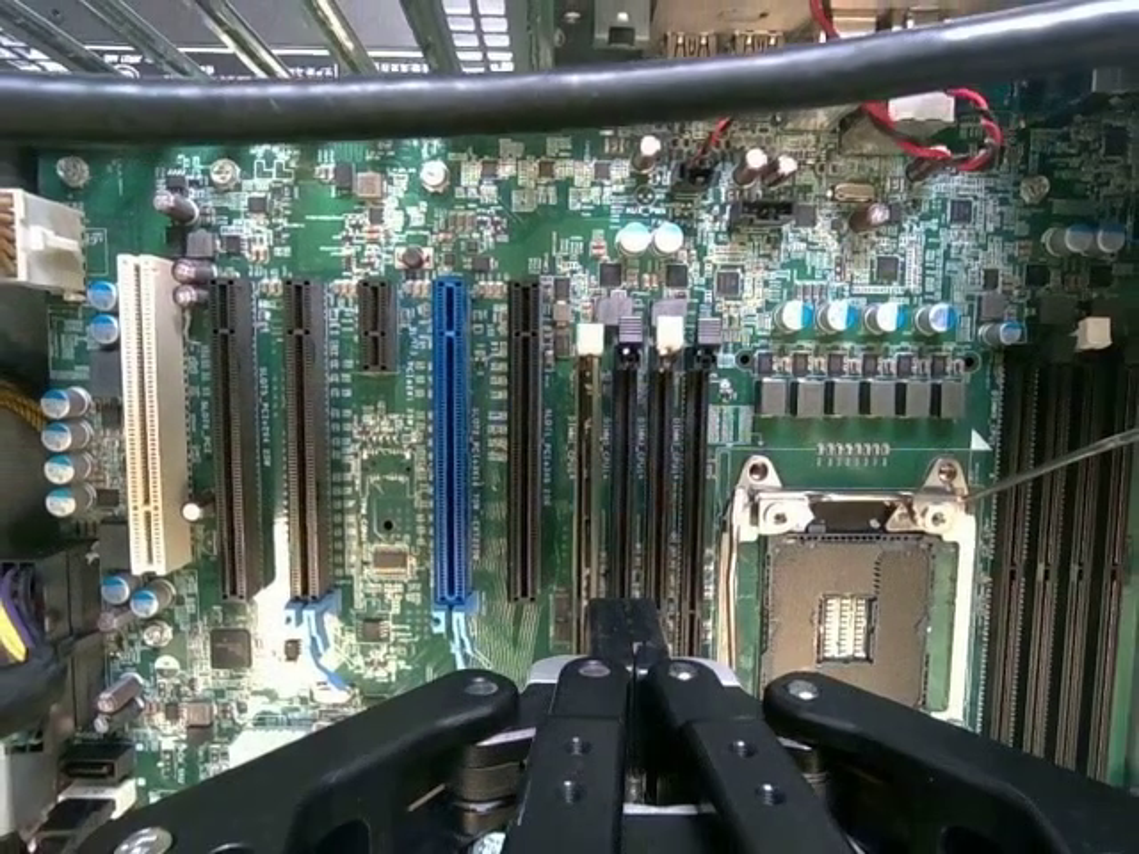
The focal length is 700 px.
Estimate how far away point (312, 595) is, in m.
0.20
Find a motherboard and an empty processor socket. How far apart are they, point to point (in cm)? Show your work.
Motherboard: at (394, 500), depth ≈ 20.5 cm
Empty processor socket: at (846, 616), depth ≈ 20.8 cm
Gap in the image plane ≈ 13.8 cm
Depth gap = 20.8 - 20.5 = 0.3 cm
Straight-line distance = sqrt(gap in the image plane^2 + depth gap^2) = sqrt(13.8^2 + 0.3^2) = 13.8 cm
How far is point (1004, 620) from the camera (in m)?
0.21
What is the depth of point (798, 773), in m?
0.08
